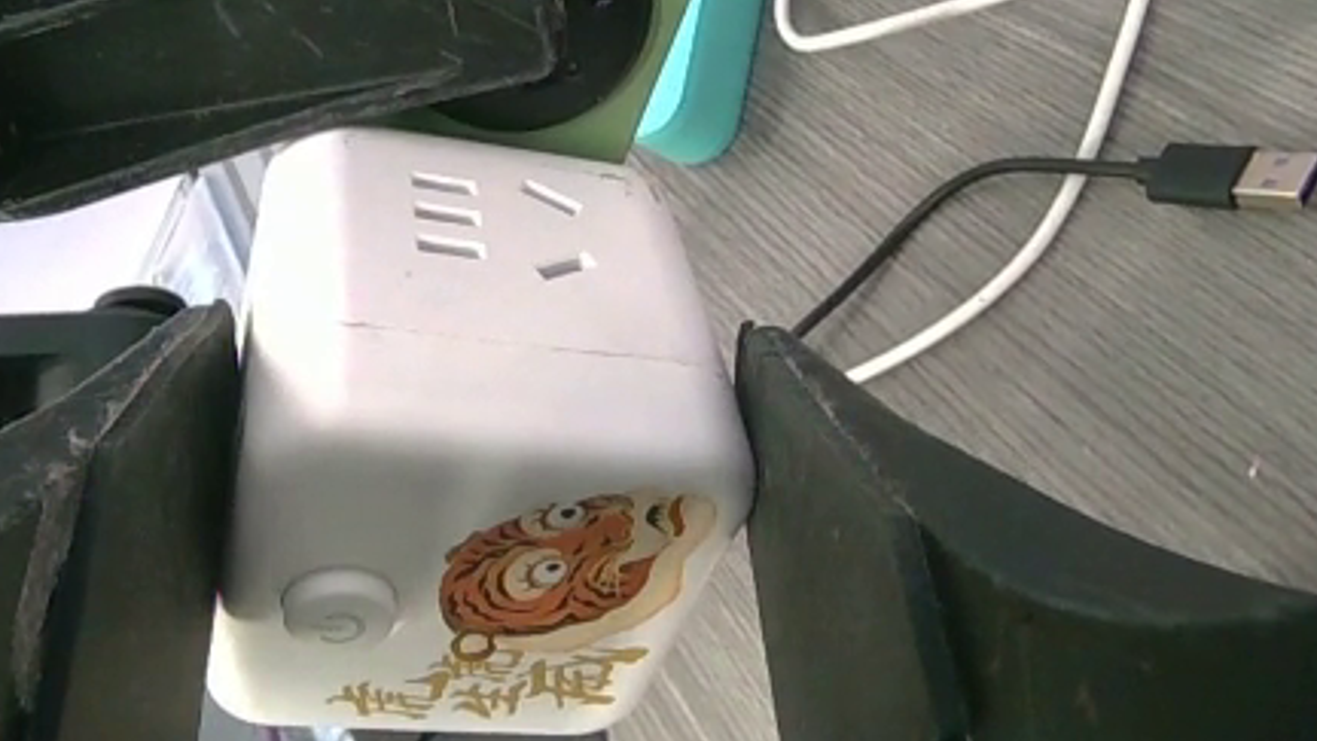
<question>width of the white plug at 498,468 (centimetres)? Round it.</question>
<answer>5 cm</answer>
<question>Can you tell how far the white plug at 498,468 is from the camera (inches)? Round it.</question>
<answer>5 in</answer>
